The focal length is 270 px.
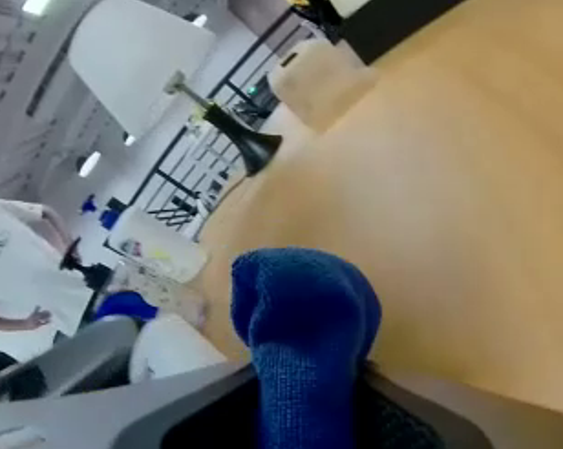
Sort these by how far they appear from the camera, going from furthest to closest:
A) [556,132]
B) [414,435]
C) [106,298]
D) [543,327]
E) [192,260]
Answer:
[192,260] → [106,298] → [556,132] → [543,327] → [414,435]

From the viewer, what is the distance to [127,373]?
5.10 inches

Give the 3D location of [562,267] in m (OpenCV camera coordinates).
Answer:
(0.119, 0.019, 0.083)

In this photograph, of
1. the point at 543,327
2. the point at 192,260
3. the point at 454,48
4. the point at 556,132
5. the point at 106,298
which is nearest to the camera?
the point at 543,327

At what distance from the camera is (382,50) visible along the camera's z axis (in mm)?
356

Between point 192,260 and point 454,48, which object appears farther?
point 192,260

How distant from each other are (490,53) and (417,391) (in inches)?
10.91

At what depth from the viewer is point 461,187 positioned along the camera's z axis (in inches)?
5.84

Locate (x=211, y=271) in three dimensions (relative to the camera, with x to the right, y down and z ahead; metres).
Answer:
(-0.101, 0.066, 0.391)

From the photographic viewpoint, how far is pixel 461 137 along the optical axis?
6.60 inches

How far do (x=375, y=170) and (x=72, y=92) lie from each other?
4514mm

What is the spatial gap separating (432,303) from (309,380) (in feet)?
0.276

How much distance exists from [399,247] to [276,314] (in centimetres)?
10.9

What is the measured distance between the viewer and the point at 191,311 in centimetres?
31.0

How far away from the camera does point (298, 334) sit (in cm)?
8.5

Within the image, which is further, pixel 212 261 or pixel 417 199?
pixel 212 261

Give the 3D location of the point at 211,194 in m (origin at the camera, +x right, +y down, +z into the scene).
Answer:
(-0.714, -0.304, 2.773)

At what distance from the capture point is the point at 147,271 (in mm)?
300

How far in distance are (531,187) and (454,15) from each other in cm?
31.6

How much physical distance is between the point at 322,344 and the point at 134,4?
0.493 meters

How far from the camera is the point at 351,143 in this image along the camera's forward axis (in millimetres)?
285

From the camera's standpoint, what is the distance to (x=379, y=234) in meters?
0.182

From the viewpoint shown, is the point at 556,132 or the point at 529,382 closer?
the point at 529,382
